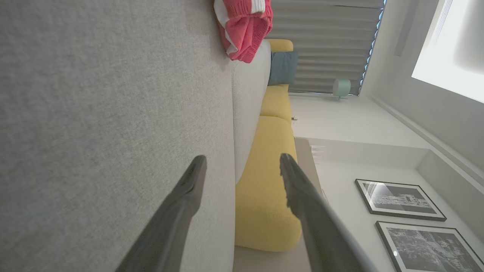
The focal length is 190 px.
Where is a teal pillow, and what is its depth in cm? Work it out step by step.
Location: (283, 59)
Opposite edges: (281, 83), (285, 52)
Span in pixels = sqrt((285 - 281)**2 + (83 - 52)**2) = 31 px
Physical span ~ 42.8 cm
Depth = focal length * physical span / span in pixels = 190 * 42.8 / 31 = 262.3 cm
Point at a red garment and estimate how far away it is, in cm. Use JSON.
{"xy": [252, 11], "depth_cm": 19.3}
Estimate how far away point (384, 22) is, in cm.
292.2
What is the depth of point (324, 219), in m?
0.065
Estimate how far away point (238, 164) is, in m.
0.785
